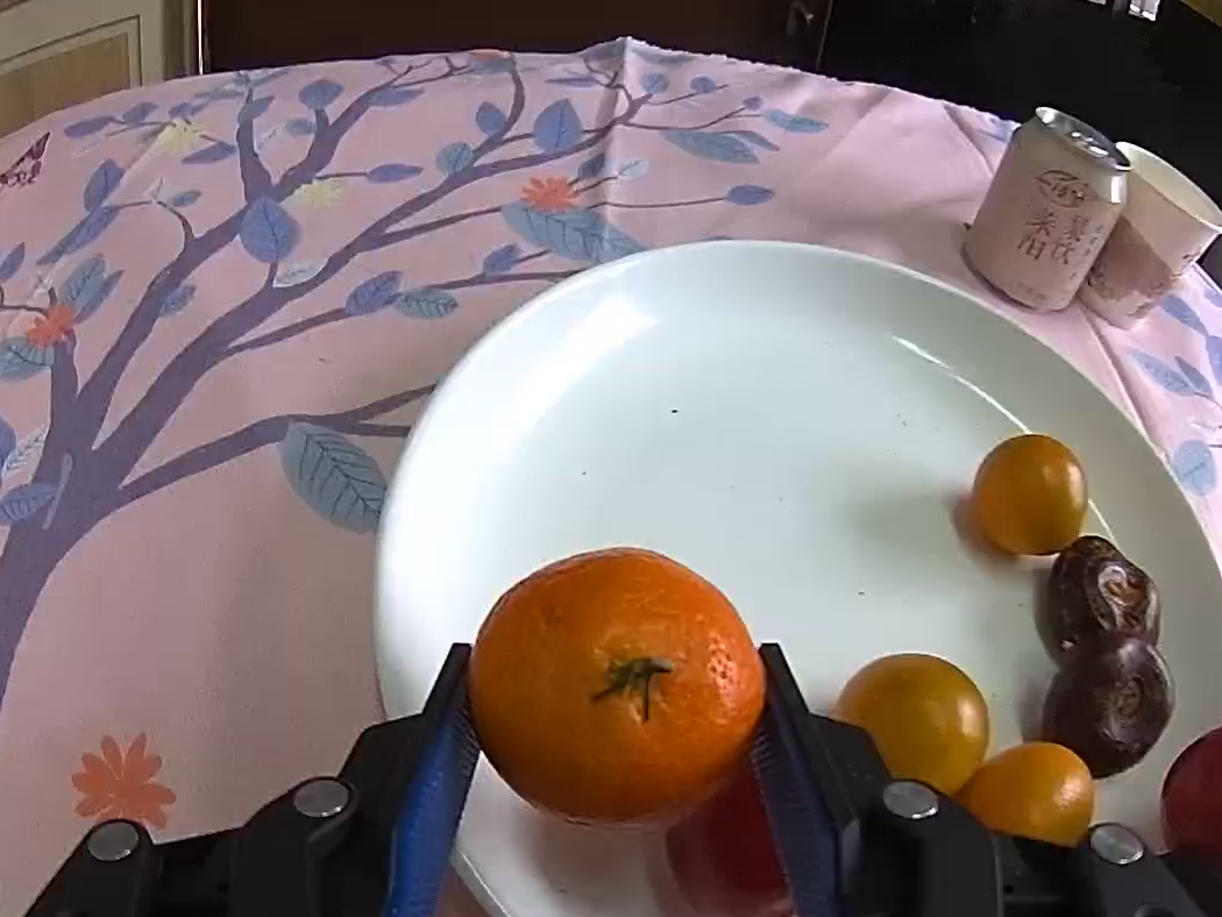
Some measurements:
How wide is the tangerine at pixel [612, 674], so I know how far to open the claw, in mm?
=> 43 millimeters.
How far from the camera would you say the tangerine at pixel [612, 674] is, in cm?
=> 9.1 centimeters.
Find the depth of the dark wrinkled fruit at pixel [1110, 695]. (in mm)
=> 148 millimeters.
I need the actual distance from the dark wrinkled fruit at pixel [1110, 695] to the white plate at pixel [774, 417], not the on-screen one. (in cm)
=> 13.5 centimeters.
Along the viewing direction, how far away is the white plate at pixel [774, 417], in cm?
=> 22.8 centimeters.
